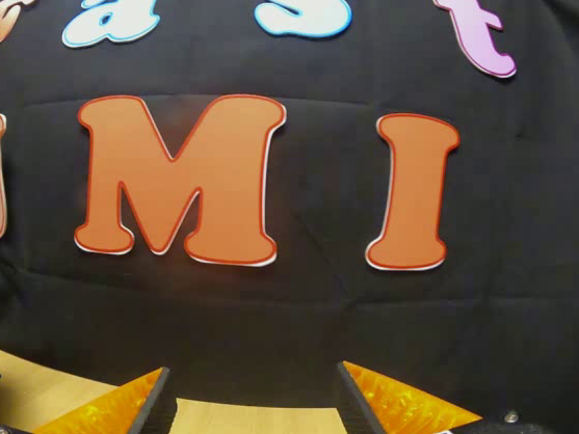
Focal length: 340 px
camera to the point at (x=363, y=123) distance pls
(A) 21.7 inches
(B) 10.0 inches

A

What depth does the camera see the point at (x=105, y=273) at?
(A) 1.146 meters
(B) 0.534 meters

B

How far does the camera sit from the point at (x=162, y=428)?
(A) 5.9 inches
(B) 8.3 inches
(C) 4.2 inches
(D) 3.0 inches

C

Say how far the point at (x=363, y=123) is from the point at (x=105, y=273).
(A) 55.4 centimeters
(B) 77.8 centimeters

A

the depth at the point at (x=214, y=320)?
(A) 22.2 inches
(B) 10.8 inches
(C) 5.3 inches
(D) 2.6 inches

A

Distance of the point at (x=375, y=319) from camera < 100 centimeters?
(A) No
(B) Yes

B

